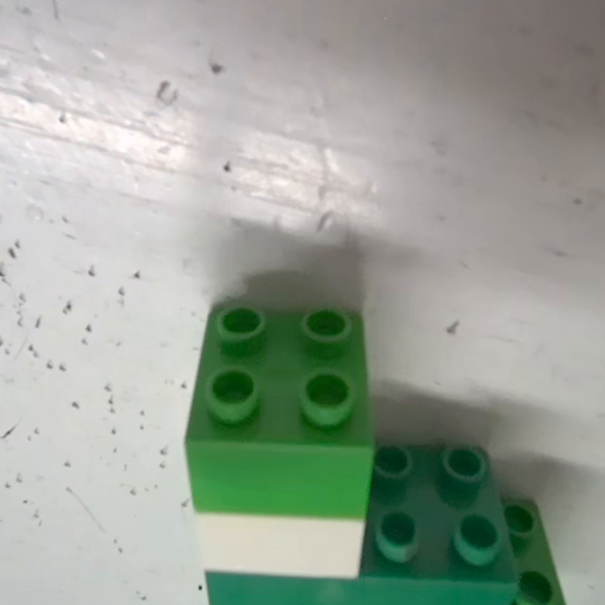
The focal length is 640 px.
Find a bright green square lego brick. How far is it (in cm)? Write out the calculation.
Location: (282, 415)
Edge pixels: (191, 406), (371, 415)
Size in the image = √((371 − 191)² + (415 − 406)²) = 180 px
Physical size ≈ 3.1 cm
Depth = focal length × physical size ÷ size in the image = 640 × 3.1 ÷ 180 = 11.0 cm
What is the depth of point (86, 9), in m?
0.10
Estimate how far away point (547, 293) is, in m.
0.12
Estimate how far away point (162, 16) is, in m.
0.10
